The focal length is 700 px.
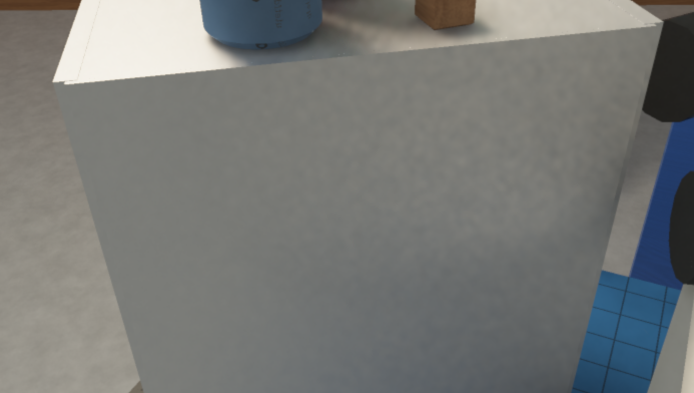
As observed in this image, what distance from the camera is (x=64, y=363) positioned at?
188.0cm

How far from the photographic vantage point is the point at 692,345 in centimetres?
43.3

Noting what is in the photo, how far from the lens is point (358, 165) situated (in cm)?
44.6

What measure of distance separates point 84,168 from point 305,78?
14.2cm

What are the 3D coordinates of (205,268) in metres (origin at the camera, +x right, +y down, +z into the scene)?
(-0.095, 0.048, 0.470)

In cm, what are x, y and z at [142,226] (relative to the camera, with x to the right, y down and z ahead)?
(-12.9, 1.9, 44.2)

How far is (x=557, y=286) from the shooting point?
54.4cm

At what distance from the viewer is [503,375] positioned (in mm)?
594

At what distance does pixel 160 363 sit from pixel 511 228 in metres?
0.27

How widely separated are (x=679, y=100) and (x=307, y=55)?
44.2cm

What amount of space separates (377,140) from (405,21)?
0.08 metres

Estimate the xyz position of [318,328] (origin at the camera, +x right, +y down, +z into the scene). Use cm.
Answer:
(-2.1, 9.9, 52.1)

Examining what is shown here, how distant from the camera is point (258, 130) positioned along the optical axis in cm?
41.9

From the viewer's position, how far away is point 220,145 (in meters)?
0.42

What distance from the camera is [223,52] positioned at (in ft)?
1.35

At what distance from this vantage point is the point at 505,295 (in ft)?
1.77
